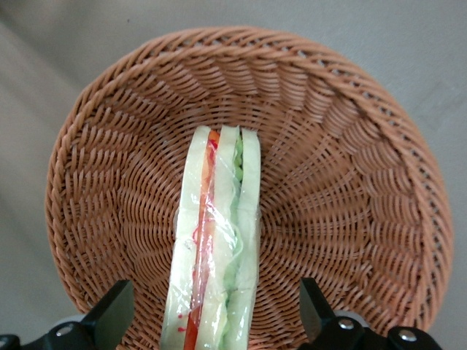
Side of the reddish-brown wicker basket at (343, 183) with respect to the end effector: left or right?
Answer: Right for the reddish-brown wicker basket at (343, 183).
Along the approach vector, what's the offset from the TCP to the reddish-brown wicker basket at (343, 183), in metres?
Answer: Close to 0.063 metres.
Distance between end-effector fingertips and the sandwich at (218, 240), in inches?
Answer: That's about 0.7 inches.
